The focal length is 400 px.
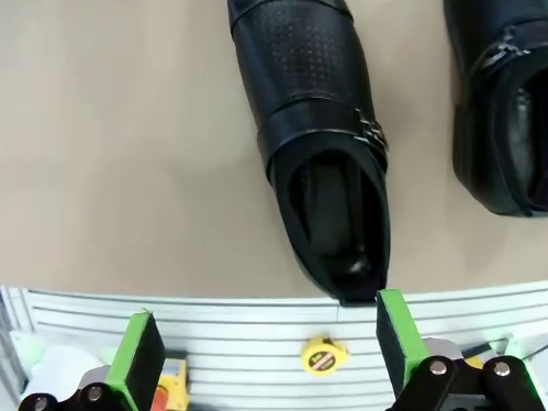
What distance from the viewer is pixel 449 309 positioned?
0.54 metres

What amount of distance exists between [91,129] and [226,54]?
5.12 inches

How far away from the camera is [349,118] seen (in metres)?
0.23

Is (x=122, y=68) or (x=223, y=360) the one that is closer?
(x=122, y=68)

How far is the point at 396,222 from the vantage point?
34.0cm

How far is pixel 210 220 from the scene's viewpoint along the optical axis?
1.112 feet

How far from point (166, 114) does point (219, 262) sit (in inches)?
5.37

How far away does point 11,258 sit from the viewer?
1.159ft

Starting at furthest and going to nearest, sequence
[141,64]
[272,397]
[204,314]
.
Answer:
[272,397] → [204,314] → [141,64]

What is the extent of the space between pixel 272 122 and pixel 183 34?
0.394 feet

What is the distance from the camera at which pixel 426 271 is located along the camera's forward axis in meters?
0.36

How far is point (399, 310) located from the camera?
0.13 metres

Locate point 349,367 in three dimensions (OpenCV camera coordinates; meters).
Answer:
(0.118, 0.249, 0.576)

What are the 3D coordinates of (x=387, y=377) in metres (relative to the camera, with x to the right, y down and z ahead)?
(0.182, 0.275, 0.584)

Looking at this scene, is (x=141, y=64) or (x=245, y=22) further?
(x=141, y=64)

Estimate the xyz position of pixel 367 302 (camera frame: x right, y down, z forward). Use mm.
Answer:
(62, 65, 256)

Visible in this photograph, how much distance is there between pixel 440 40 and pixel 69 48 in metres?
0.30

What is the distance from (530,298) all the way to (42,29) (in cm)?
72.4

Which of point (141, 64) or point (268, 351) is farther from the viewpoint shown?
point (268, 351)

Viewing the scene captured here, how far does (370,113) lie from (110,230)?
0.800 feet

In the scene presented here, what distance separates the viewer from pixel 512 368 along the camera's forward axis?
90mm

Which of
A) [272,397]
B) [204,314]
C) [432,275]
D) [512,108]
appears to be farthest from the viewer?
[272,397]

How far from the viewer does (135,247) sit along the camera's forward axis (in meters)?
0.35
